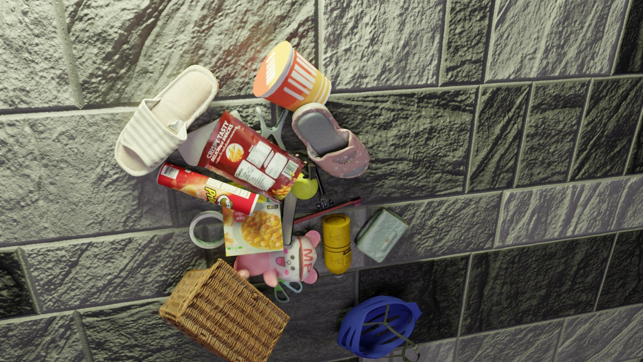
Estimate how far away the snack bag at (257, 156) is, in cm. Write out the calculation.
Opposite edges: (209, 136), (294, 183)
Actual size across the line of sight: about 20.9 cm
Apparent size = sqrt((294 - 209)^2 + (183 - 136)^2) = 97 px
Focal length: about 460 px
Depth = focal length * actual size / apparent size = 460 * 20.9 / 97 = 99.1 cm
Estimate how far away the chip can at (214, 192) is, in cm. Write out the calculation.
Opposite edges: (159, 171), (255, 205)
Actual size across the line of sight: about 22.3 cm
Apparent size = sqrt((255 - 159)^2 + (205 - 171)^2) = 102 px
Depth = focal length * actual size / apparent size = 460 * 22.3 / 102 = 100.6 cm
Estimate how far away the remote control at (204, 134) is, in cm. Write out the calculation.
Opposite edges: (235, 110), (185, 162)
Actual size across the line of sight: about 15.7 cm
Apparent size = sqrt((235 - 185)^2 + (162 - 110)^2) = 72 px
Depth = focal length * actual size / apparent size = 460 * 15.7 / 72 = 100.3 cm
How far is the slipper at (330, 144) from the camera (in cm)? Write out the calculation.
Opposite edges: (296, 110), (361, 174)
Actual size across the line of sight: about 20.2 cm
Apparent size = sqrt((361 - 296)^2 + (174 - 110)^2) = 91 px
Depth = focal length * actual size / apparent size = 460 * 20.2 / 91 = 102.1 cm
